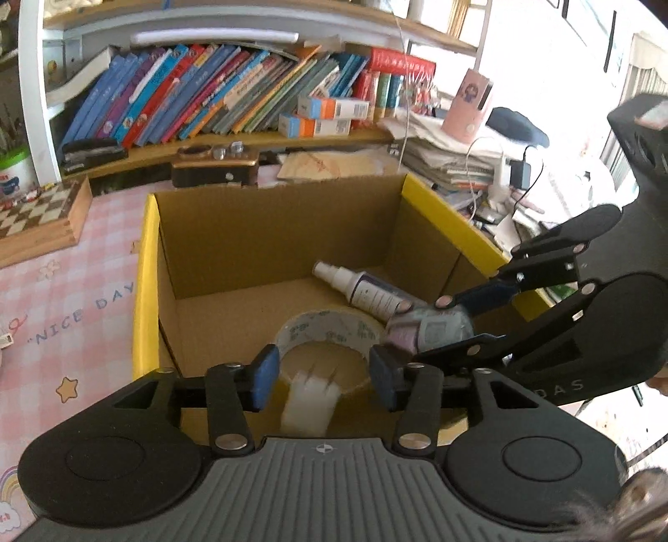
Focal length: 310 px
Operator: What distance separates the tape roll located at (330, 334) from the camera?
Robot: 26 cm
Operator: point (449, 246) further than 10 cm from cam
Robot: yep
Operator: I want the one farther from the camera, point (531, 144) or point (107, 168).
Robot: point (531, 144)
Operator: Can you tell me which is farther away, point (123, 201) or point (513, 402)?
Robot: point (123, 201)
Operator: What's the depth of point (204, 347) in this frame?
Robot: 25 cm
